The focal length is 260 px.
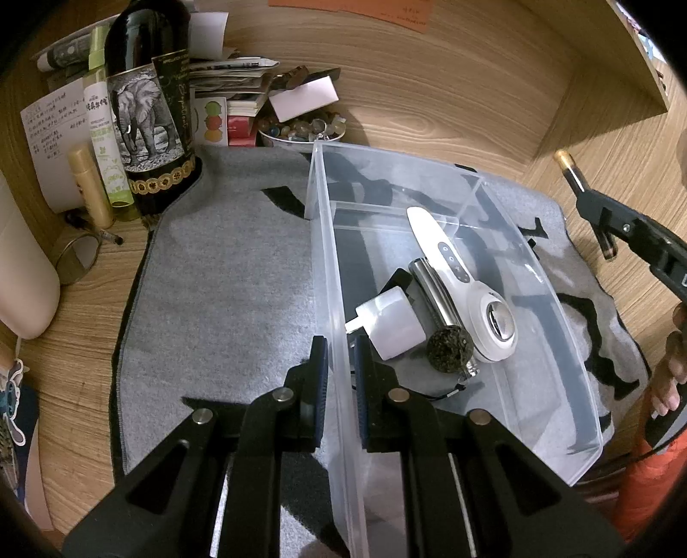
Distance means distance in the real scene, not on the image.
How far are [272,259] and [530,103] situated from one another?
512mm

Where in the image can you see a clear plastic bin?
[331, 275]

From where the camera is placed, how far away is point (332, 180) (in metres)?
0.208

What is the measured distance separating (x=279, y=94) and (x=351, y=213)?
0.529 feet

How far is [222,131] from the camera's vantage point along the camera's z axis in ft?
0.723

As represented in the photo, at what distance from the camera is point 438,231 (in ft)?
0.715

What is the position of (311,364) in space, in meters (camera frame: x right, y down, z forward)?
(-0.011, 0.032, 0.092)

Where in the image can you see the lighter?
(578, 189)

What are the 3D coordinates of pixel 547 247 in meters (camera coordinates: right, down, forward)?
(0.311, -0.045, 0.312)

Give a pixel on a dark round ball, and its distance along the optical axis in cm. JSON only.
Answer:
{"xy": [449, 350], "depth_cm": 16.0}

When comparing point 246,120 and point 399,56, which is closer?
point 246,120

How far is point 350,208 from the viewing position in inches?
9.23

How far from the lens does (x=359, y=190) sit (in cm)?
22.0

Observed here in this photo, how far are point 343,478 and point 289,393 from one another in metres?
0.037

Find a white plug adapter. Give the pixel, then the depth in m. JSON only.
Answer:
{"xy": [391, 322], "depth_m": 0.144}

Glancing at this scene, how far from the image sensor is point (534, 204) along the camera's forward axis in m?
0.362

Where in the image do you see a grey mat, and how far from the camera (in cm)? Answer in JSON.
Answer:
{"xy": [223, 301], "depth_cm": 17.4}

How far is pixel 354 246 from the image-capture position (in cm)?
22.8

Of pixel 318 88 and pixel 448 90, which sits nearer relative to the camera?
pixel 318 88

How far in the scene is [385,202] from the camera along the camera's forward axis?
0.764 feet

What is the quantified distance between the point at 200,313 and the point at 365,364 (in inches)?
5.10

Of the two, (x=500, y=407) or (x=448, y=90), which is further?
(x=448, y=90)

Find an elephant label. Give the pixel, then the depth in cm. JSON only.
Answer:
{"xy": [148, 116], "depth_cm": 12.2}
